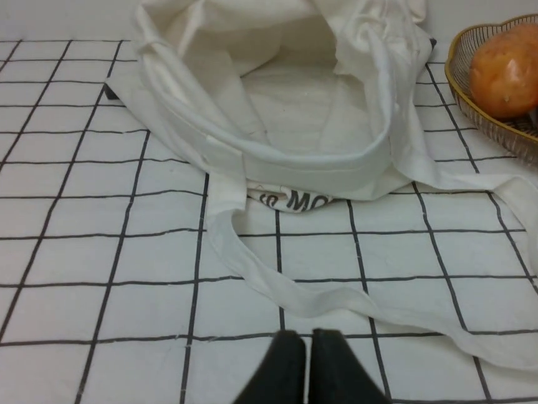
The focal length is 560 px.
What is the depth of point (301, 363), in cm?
10.0
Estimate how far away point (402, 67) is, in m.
0.38
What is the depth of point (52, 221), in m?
0.35
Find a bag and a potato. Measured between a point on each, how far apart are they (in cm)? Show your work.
Bag: at (268, 88), depth ≈ 47.5 cm
Potato: at (512, 67), depth ≈ 41.5 cm
Offset across the image ≈ 18.2 cm
Depth offset = 47.5 - 41.5 = 6.0 cm
Straight-line distance = √(offset across the image² + depth offset²) = √(18.2² + 6.0²) = 19.2 cm
